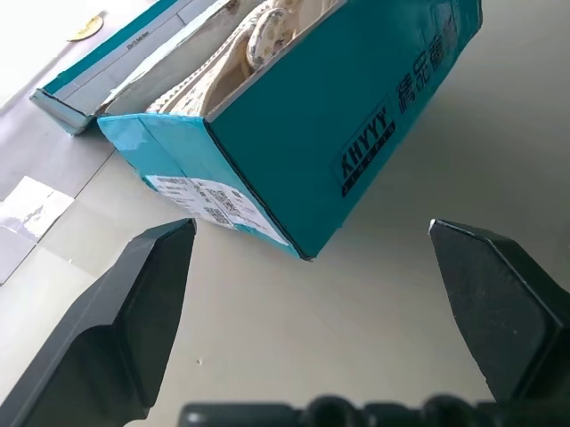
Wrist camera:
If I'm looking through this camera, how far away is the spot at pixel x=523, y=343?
approximately 66 mm
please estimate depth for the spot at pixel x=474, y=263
approximately 81 mm
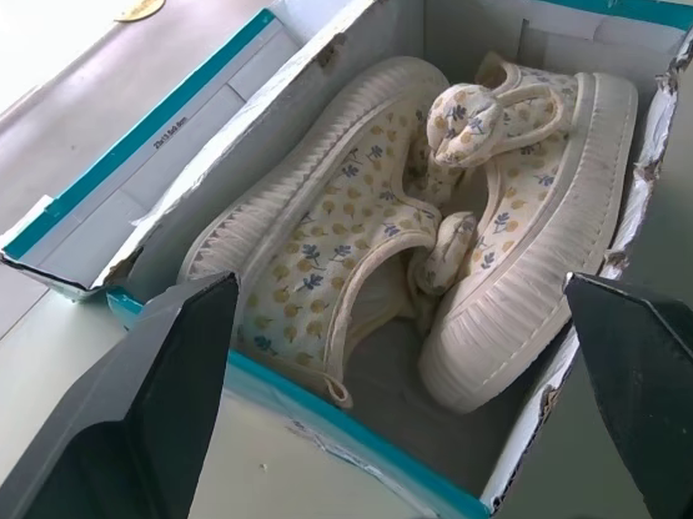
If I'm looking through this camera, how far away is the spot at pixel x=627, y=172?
approximately 174 mm
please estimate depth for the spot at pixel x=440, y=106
approximately 187 mm
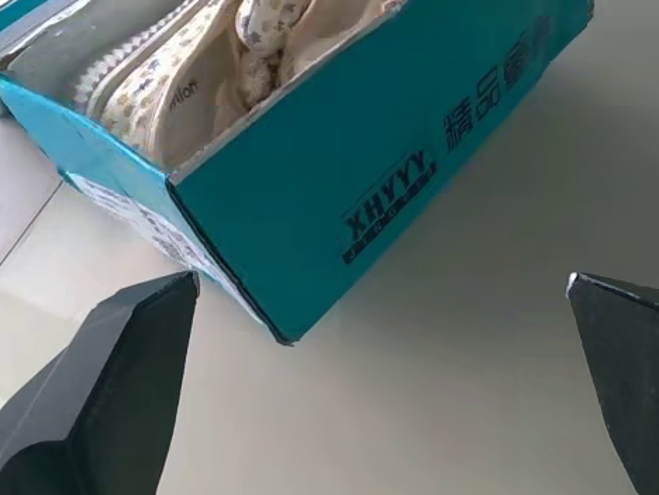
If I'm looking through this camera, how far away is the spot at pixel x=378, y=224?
approximately 199 mm
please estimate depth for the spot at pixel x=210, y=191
approximately 140 mm
